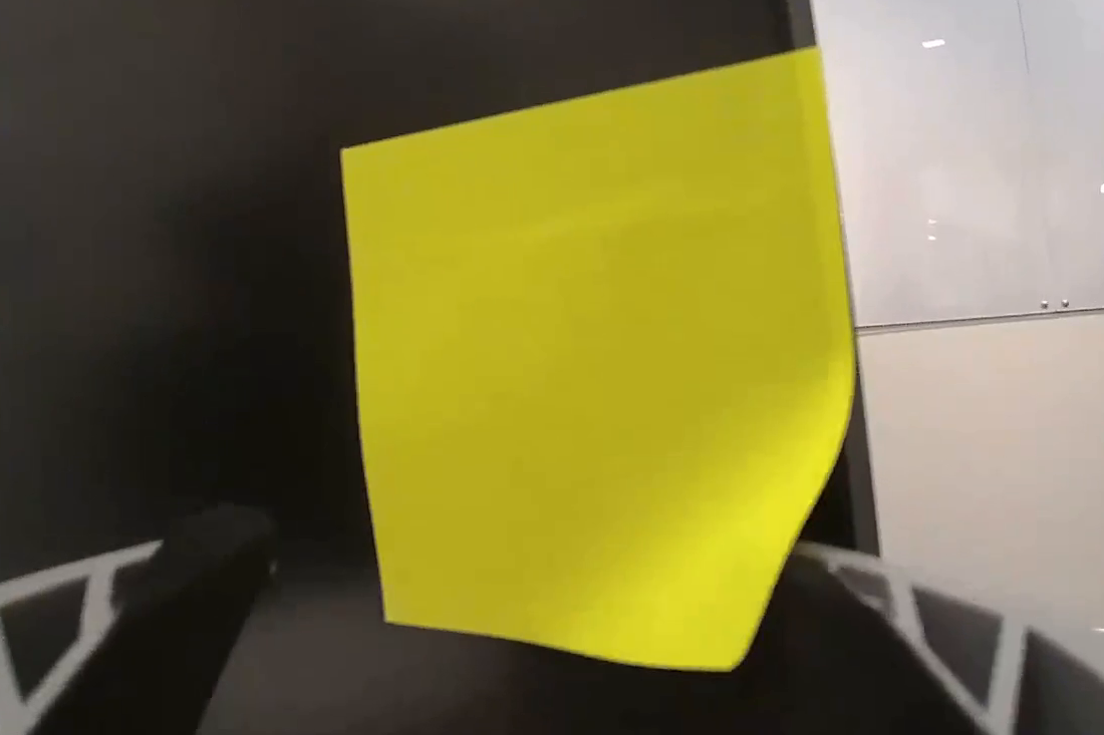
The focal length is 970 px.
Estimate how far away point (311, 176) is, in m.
0.156
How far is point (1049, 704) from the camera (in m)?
0.081
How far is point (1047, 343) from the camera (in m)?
2.145
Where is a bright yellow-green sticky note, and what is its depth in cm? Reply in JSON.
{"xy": [600, 285], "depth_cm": 12.7}
